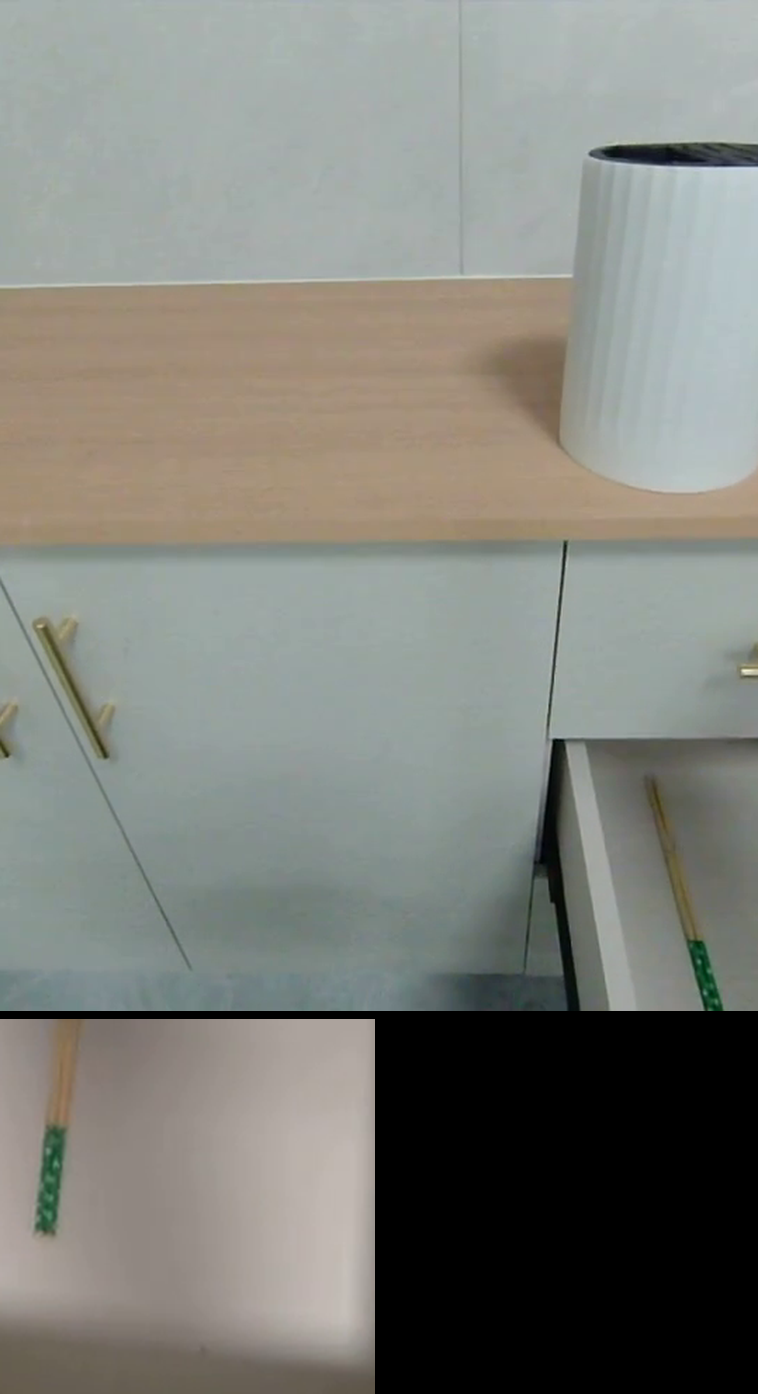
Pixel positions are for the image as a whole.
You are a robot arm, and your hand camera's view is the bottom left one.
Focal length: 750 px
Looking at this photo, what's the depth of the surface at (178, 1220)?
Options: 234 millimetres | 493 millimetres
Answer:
493 millimetres
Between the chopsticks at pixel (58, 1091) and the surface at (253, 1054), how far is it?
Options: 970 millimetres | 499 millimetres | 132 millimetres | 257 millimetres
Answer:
132 millimetres
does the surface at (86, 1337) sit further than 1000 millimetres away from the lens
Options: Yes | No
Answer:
No
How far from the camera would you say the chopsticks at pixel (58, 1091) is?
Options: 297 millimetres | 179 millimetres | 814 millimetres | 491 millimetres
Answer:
491 millimetres
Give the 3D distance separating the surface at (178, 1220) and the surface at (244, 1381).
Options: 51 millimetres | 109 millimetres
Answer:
109 millimetres
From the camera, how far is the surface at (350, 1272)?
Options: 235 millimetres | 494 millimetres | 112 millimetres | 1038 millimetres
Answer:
494 millimetres
